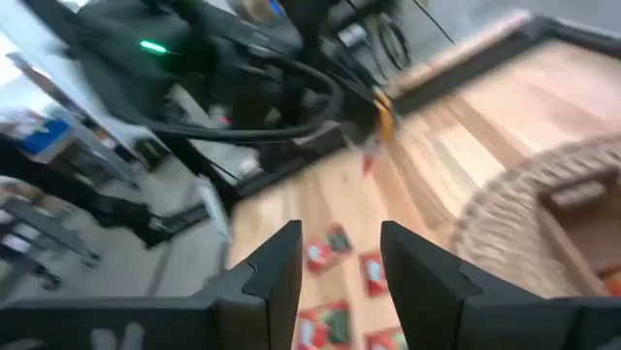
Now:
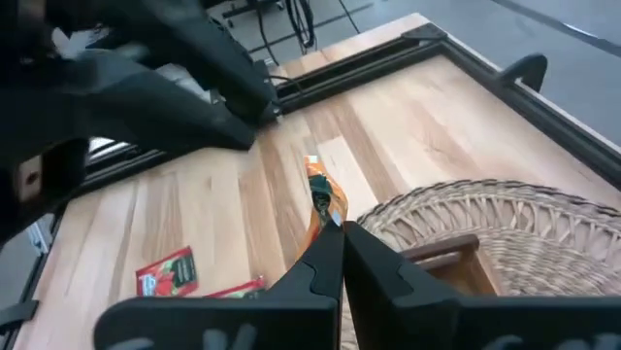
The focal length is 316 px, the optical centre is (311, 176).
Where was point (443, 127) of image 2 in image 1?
[566, 99]
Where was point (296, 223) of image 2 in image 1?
[430, 195]
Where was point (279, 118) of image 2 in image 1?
[398, 118]
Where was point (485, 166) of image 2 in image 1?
[617, 123]
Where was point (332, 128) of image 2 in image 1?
[449, 119]
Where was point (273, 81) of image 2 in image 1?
[387, 93]
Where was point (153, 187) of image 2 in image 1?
[300, 186]
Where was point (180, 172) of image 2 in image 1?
[319, 172]
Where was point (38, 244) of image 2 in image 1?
[220, 233]
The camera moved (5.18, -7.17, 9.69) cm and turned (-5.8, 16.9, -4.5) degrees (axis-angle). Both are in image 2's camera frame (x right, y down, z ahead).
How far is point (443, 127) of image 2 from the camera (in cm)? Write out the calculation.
Match in image 1: (566, 99)
Lens distortion: small
Corrected for the turn = (566, 99) rotated by (5.8, -16.9, 4.5) degrees = (448, 94)
Disparity in y = 94 − 127 = -33 px
Pixels from centre = 94 − 176 = -82 px
Depth = (focal length × move down − pixels from centre × move ahead) / disparity = (316 × (-7.17) − (-82) × 9.69) / (-33) = (-2265.72 − (-794.58)) / (-33) = -1471.14 / (-33) = 44.6 cm
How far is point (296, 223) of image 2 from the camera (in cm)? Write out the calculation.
Match in image 1: (430, 195)
Lens distortion: small
Corrected for the turn = (430, 195) rotated by (5.8, -16.9, 4.5) degrees = (331, 168)
Disparity in y = 168 − 223 = -55 px
Pixels from centre = 168 − 176 = -8 px
Depth = (focal length × move down − pixels from centre × move ahead) / disparity = (316 × (-7.17) − (-8) × 9.69) / (-55) = (-2265.72 − (-77.52)) / (-55) = -2188.2 / (-55) = 39.8 cm
